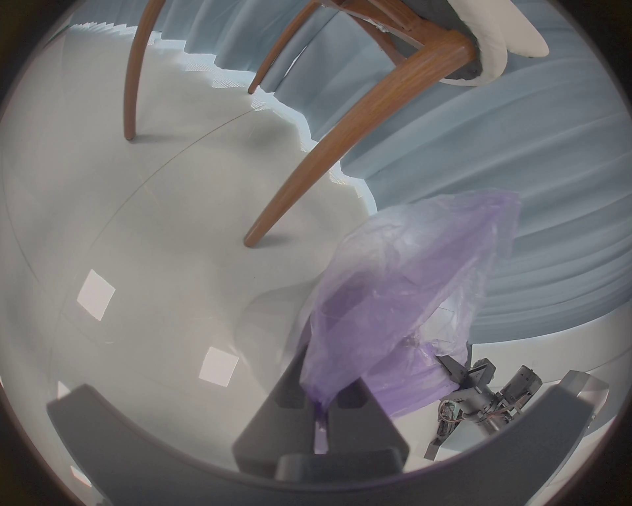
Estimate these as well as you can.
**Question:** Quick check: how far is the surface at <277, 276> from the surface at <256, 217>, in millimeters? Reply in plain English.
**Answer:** As the crow flies, the surface at <277, 276> to the surface at <256, 217> is 141 mm.

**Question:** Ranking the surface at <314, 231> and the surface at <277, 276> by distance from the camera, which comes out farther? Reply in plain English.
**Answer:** Of the two, the surface at <314, 231> and the surface at <277, 276>, the farther is the surface at <314, 231>.

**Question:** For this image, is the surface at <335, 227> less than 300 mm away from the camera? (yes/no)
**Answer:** No.

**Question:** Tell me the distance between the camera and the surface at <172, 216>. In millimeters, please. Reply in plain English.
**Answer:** The surface at <172, 216> lies at roughly 259 mm from the camera.

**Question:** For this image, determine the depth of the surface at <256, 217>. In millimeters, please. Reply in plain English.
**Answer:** By my estimate, the surface at <256, 217> is 371 mm from the camera.

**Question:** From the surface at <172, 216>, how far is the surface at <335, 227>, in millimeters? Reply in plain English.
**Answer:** A string stretched from the surface at <172, 216> to the surface at <335, 227> would measure 427 mm.

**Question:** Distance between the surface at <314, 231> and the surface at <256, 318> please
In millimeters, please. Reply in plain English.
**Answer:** From the surface at <314, 231> to the surface at <256, 318> it is 270 mm.

